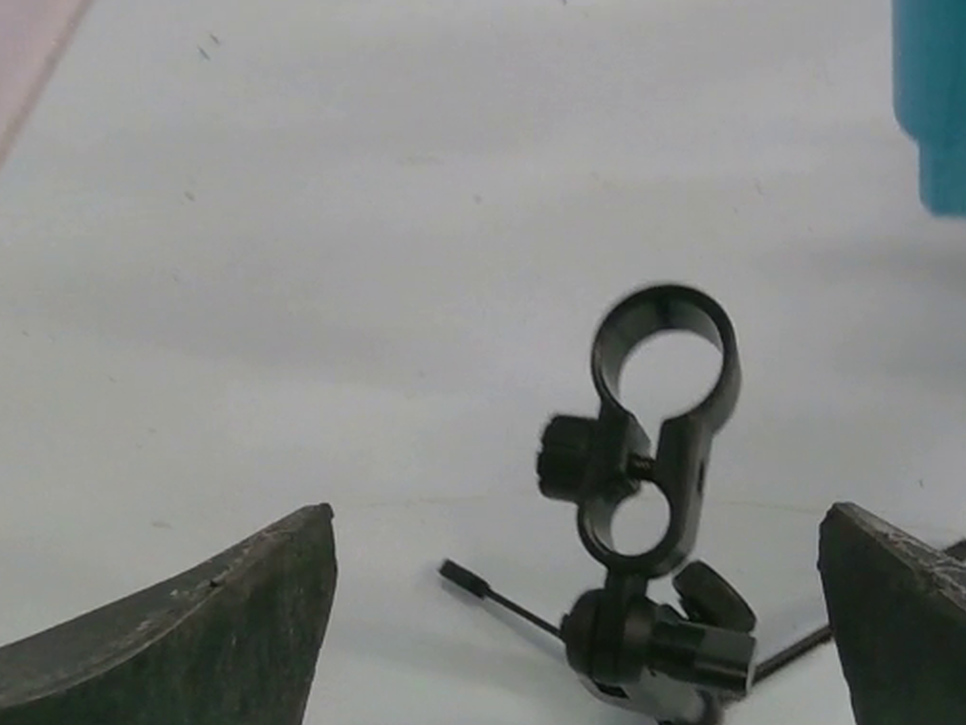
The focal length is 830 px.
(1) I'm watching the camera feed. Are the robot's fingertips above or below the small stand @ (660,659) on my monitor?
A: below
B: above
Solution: B
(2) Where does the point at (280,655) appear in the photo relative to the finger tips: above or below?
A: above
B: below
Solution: B
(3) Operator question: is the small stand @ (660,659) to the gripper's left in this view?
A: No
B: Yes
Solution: A
